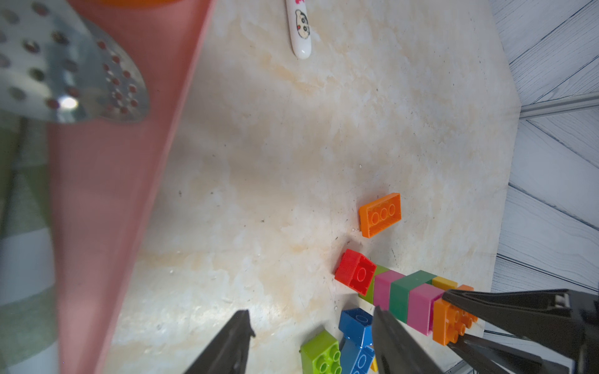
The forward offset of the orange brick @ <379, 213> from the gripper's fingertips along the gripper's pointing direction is 0.137m.
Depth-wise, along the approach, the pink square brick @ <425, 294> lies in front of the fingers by 0.068m.
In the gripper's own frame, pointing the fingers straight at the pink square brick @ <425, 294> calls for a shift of 0.105m to the right and 0.067m down.
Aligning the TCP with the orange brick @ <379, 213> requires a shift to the right.
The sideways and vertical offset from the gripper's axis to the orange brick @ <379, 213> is 0.080m to the right and 0.031m down.
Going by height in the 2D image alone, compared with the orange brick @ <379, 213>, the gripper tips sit lower.
